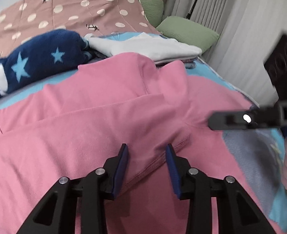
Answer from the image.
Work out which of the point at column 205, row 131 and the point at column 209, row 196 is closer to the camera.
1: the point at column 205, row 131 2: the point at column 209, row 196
2: the point at column 209, row 196
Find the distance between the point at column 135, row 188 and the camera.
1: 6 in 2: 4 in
2: 4 in
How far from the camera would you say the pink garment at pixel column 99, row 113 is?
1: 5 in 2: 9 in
1: 5 in
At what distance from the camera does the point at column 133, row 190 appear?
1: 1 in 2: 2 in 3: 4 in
3: 4 in
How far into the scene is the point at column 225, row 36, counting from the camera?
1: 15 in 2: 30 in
2: 30 in
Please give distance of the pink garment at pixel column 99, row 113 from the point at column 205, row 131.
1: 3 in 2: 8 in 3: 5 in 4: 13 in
3: 5 in
